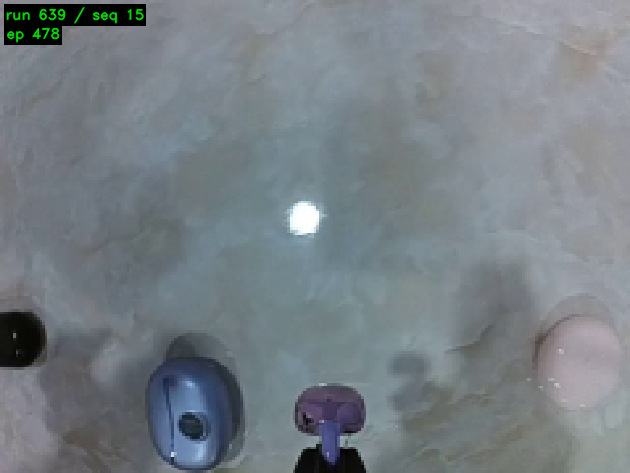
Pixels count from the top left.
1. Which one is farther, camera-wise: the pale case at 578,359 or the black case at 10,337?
The black case
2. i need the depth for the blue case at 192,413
~18.9 centimeters
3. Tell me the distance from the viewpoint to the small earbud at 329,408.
~9.6 centimeters
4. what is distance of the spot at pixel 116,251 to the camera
~23.1 centimeters
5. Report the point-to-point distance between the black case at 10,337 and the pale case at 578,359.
~33.9 centimeters
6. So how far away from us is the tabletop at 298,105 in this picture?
~21.6 centimeters
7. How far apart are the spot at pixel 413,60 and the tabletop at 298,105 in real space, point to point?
~6.7 centimeters
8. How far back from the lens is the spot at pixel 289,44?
~22.0 centimeters
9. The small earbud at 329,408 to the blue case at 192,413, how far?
~12.3 centimeters
